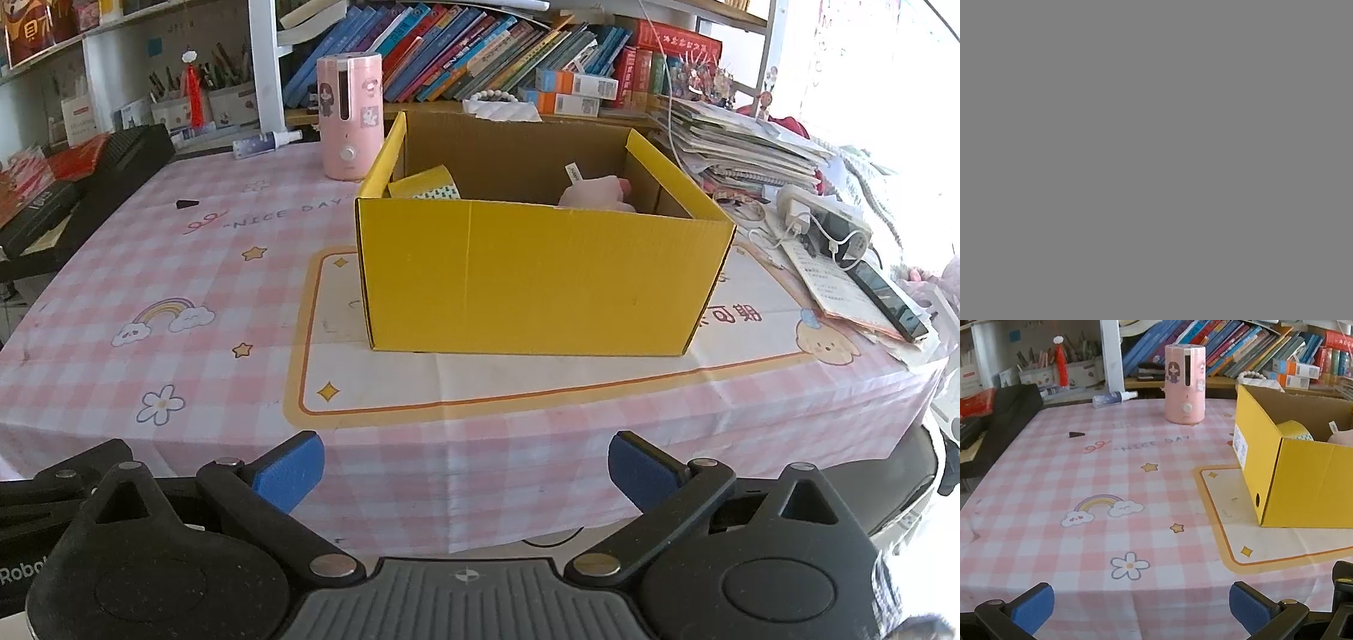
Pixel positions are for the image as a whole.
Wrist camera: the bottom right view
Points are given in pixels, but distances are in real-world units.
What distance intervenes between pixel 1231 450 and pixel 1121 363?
399 mm

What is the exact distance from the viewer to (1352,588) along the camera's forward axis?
3.38 inches

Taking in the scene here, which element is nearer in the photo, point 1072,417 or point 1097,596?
point 1097,596

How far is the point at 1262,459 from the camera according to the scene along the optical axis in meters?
0.332

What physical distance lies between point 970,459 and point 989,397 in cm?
27.9

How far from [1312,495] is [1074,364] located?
2.615ft

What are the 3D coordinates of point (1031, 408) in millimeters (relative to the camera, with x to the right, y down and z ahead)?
(-328, -197, 696)

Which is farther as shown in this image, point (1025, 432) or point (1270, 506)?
point (1025, 432)

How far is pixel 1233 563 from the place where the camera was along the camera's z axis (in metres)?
0.287

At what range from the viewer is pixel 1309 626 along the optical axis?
78 mm

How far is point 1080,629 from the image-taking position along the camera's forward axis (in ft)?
0.901

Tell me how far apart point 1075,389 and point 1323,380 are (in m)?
0.824

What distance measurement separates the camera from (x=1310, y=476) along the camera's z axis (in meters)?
0.285

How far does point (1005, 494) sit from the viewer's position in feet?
1.319

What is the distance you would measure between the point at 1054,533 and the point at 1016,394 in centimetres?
53.5

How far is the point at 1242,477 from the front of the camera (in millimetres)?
425

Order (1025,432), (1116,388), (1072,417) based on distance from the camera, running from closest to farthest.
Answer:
(1025,432), (1072,417), (1116,388)

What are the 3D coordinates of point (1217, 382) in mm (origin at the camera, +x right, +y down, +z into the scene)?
(176, -286, 786)

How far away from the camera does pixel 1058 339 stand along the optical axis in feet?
2.140

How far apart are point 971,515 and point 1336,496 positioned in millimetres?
498

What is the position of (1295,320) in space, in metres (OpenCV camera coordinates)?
(0.490, -0.577, 0.816)

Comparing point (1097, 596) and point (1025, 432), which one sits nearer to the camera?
point (1097, 596)

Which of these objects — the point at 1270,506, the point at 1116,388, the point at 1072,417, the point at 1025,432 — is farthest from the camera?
the point at 1116,388
